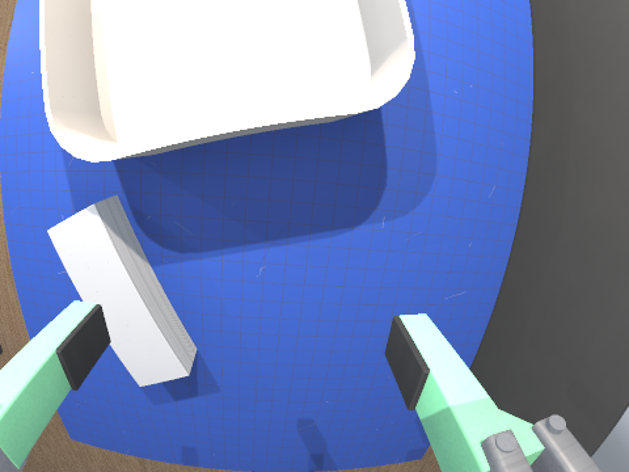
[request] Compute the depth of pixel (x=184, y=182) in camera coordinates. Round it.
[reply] about 22 cm
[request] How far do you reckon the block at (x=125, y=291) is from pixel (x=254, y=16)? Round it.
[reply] about 23 cm
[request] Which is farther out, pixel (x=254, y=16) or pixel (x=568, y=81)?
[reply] pixel (x=568, y=81)
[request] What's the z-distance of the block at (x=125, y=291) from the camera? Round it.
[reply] about 20 cm
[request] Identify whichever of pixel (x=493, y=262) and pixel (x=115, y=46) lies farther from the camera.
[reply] pixel (x=493, y=262)
